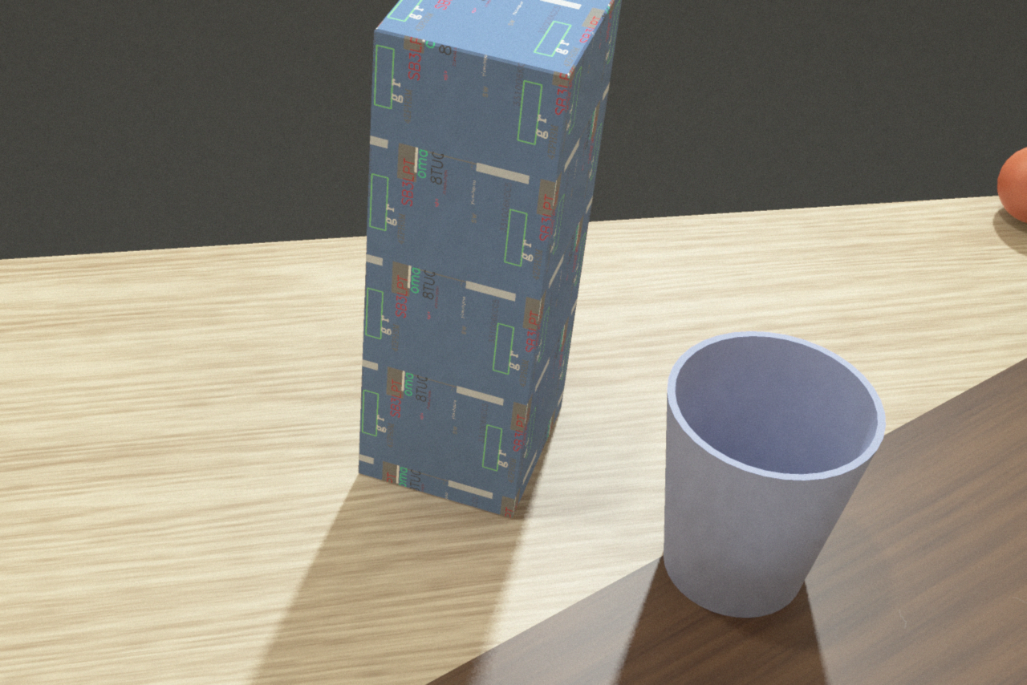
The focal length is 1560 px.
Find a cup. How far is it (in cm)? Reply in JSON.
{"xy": [766, 423], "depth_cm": 64.1}
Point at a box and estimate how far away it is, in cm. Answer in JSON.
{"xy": [476, 236], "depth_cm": 57.2}
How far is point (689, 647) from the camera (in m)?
0.612
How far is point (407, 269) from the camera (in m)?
0.592
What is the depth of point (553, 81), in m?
0.523
